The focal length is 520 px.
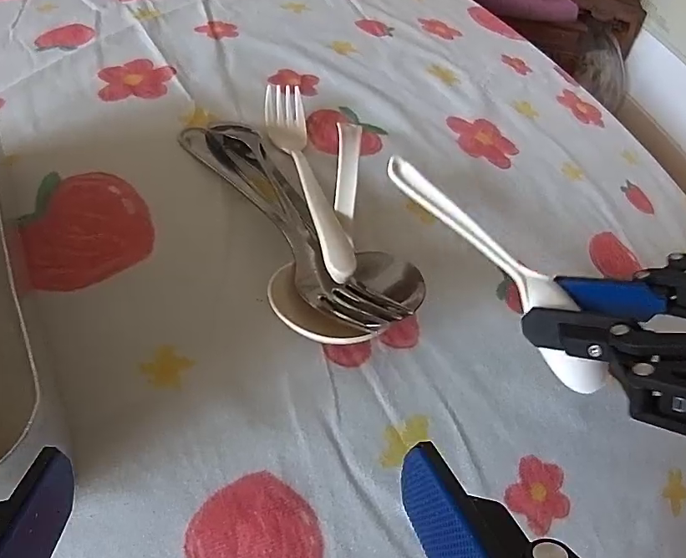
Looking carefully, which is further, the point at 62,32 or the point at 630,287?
the point at 62,32

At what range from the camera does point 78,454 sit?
0.544 feet

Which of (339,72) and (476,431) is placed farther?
(339,72)

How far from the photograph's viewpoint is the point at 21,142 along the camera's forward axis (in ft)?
0.837

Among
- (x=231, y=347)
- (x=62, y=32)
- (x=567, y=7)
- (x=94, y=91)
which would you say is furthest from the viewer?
(x=567, y=7)

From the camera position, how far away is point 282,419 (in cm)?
19.6

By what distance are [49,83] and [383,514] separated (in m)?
0.332

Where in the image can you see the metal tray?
(5,284)

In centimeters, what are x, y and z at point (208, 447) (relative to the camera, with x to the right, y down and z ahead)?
(-5.0, 6.4, 18.2)

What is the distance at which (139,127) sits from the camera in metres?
0.281

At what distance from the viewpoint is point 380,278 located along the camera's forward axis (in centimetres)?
22.2

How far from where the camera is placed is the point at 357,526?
178 mm

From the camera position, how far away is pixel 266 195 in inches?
10.48

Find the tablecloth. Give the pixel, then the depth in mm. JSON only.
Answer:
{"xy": [206, 401], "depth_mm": 193}

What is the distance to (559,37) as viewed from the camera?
3.557 ft

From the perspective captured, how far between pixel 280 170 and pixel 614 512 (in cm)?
25.1

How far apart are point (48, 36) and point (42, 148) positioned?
15.7 cm

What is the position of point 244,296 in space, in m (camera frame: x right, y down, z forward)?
(-0.044, 0.008, 0.226)

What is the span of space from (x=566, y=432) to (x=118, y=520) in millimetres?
202
